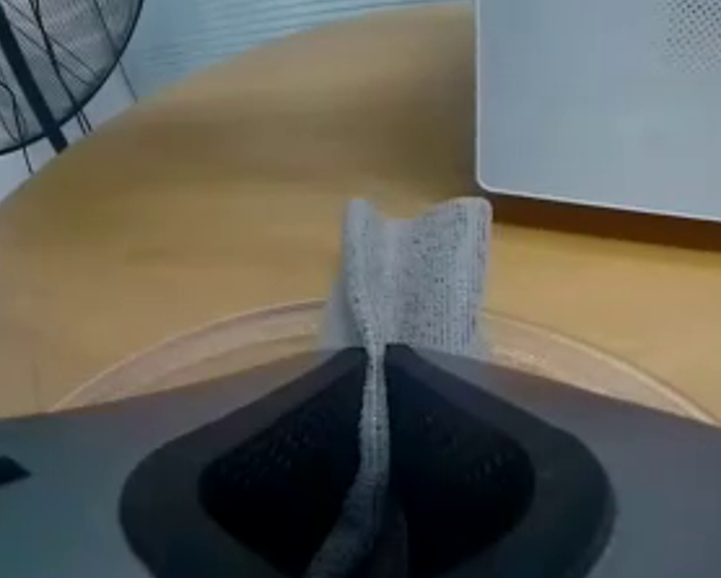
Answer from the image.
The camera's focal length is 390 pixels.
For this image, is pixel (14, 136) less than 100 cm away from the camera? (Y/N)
Y
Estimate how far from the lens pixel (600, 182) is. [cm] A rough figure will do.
About 13 cm
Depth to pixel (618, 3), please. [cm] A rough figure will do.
About 8 cm
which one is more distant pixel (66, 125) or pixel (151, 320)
Pixel (66, 125)
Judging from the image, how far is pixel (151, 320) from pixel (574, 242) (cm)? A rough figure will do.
About 19 cm
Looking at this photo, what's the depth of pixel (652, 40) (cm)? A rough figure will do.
About 8 cm
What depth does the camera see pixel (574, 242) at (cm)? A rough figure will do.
About 16 cm
